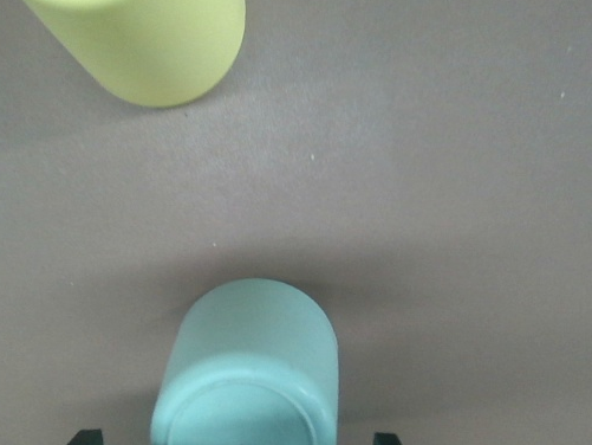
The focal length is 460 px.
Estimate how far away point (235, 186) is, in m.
0.202
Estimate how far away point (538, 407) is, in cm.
21.5
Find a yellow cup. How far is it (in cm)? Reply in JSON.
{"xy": [156, 47], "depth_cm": 14.7}
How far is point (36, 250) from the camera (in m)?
0.208
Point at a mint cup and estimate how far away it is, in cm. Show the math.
Location: (242, 432)
Endpoints: (158, 398), (336, 405)
Apparent span = sqrt((336 - 158)**2 + (405 - 398)**2) = 178 px
Real span ~ 5.4 cm
Distance from the camera = focal length * real span / apparent span = 460 * 5.4 / 178 = 14.0 cm
